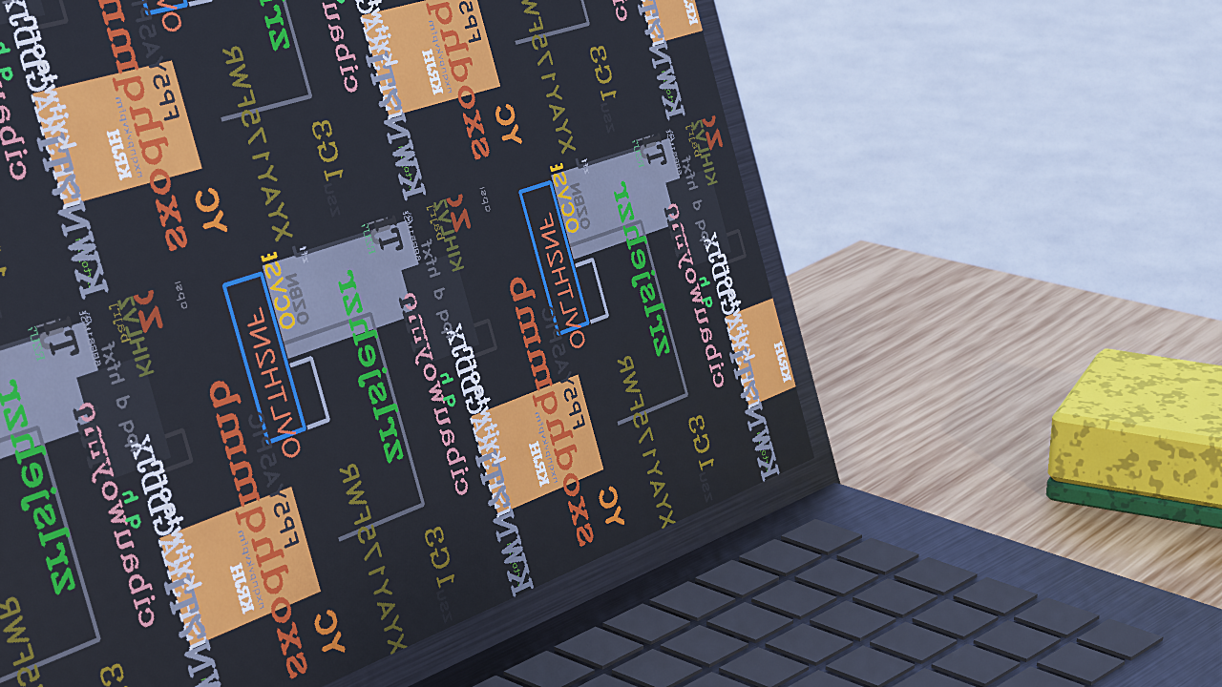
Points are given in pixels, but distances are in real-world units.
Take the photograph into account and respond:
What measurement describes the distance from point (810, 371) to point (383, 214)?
16.6 centimetres

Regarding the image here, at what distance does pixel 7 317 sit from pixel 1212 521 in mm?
375

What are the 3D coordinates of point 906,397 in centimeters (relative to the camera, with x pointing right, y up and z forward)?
(9.5, -1.7, 95.3)

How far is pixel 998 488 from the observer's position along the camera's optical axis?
2.898 feet

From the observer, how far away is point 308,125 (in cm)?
72.3

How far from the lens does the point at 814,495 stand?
2.769 feet

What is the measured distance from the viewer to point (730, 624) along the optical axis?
760 mm

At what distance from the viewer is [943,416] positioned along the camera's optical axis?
3.077ft

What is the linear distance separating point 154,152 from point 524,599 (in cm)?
15.5

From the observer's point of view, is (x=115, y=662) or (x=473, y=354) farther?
(x=473, y=354)

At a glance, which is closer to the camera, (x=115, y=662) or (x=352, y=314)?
(x=115, y=662)

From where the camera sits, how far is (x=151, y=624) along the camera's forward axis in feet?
2.199

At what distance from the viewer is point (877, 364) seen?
98.1 cm

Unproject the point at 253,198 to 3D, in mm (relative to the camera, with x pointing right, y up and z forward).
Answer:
(-86, 35, 707)

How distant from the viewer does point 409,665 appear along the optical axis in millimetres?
726

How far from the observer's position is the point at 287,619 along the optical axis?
2.294 ft

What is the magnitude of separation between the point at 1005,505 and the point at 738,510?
0.095 meters

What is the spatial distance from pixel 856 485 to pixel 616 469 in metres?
0.120

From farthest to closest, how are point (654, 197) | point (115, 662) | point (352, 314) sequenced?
point (654, 197) > point (352, 314) > point (115, 662)

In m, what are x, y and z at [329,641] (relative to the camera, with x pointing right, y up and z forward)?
(-0.067, -0.072, 0.708)

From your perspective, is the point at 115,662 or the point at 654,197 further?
the point at 654,197

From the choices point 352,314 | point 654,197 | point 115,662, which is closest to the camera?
point 115,662

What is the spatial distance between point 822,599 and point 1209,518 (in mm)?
145
